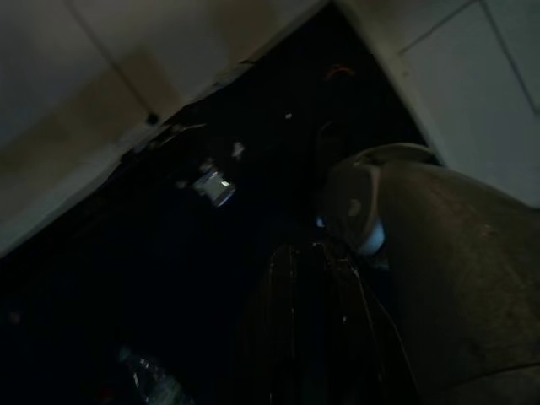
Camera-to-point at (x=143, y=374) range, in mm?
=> 647 mm
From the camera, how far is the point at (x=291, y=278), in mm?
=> 84 mm
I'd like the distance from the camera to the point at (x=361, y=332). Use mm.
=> 72 mm
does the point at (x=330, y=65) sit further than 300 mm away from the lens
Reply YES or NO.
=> YES
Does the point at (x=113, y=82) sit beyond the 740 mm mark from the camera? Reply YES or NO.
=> NO
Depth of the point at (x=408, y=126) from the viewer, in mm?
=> 643 mm
